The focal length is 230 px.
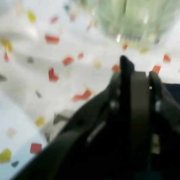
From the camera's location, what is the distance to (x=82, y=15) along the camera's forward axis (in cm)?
23.4

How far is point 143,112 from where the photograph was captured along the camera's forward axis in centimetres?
9.7

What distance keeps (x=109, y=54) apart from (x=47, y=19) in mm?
67

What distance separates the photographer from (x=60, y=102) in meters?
0.220

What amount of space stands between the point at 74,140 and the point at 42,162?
13 millimetres

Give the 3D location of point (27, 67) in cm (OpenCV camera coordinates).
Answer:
(-5.5, -2.0, 22.6)

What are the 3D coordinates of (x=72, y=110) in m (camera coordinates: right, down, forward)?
(-0.015, 0.019, 0.218)

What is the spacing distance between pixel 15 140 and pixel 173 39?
17.6 cm

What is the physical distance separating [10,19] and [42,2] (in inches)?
1.34

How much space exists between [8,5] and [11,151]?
13.2cm

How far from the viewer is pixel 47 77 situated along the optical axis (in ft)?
0.736

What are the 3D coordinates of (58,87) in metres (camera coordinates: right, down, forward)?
(-0.027, -0.002, 0.223)

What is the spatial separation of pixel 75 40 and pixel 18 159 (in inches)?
4.69

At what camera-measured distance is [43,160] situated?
0.237 feet

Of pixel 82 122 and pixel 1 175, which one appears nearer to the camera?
pixel 82 122

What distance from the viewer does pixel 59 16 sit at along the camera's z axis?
23.4 cm

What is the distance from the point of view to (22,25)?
0.231m

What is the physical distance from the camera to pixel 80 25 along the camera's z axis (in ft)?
0.761

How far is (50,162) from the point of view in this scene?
0.070 metres
